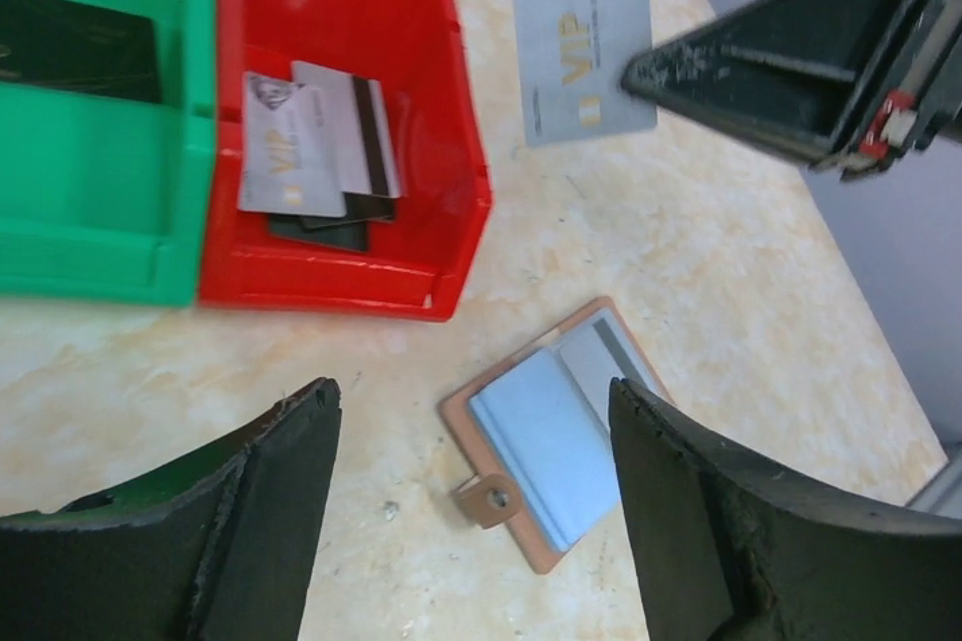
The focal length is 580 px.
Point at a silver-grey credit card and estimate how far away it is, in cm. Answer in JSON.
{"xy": [580, 31], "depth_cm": 23.2}
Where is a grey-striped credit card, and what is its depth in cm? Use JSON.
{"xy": [355, 96], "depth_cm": 34.4}
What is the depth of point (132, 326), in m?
0.24
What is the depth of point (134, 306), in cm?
24.8
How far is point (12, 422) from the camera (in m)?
0.21
